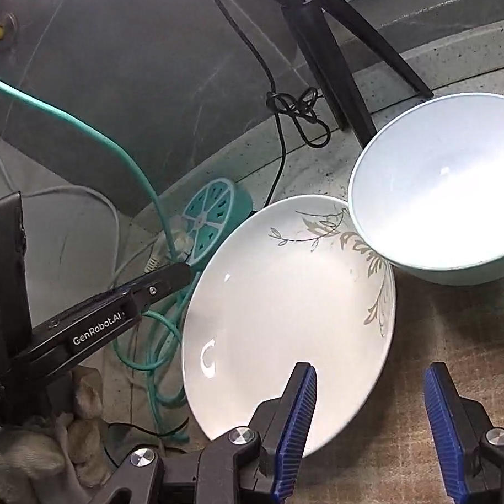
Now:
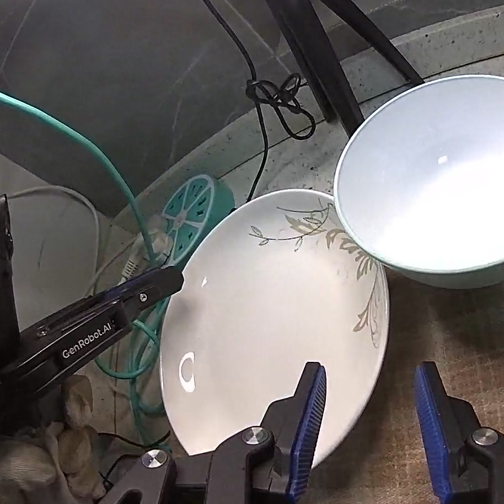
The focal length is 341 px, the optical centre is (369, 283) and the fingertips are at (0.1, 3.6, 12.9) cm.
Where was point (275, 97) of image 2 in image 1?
[293, 108]
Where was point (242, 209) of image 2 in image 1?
[261, 212]
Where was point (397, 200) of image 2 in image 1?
[404, 206]
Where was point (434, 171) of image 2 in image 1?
[438, 180]
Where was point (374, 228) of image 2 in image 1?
[382, 230]
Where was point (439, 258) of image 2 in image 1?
[438, 258]
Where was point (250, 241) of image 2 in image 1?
[268, 242]
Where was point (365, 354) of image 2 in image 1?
[373, 344]
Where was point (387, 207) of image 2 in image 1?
[395, 211]
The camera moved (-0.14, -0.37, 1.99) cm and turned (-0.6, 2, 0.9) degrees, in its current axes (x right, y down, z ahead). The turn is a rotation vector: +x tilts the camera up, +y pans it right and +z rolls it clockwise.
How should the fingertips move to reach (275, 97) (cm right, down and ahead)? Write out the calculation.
In image 1: (293, 108)
Lens distortion: too large to triangulate
Depth ≈ 22.6 cm
Right of the camera ≈ -7.2 cm
Down from the camera ≈ -14.3 cm
Offset = (right, down, depth) − fingertips = (-7.2, -14.3, 22.6) − (0.1, 3.6, 12.9) = (-7.3, -17.9, 9.7) cm
If I closed now, would that point be between the fingertips? no
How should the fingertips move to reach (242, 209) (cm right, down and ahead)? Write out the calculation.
In image 1: (261, 212)
Lens distortion: small
Without the rotation = (261, 212) rotated by (0.6, -2, -0.9) degrees = (246, 209)
Shift in x = 246 − 242 = 4 px, too small to triangulate
Depth ≈ 22.7 cm
Right of the camera ≈ -9.1 cm
Down from the camera ≈ -5.3 cm
Offset = (right, down, depth) − fingertips = (-9.1, -5.3, 22.7) − (0.1, 3.6, 12.9) = (-9.2, -8.9, 9.8) cm
If I closed now, would that point be between the fingertips? no
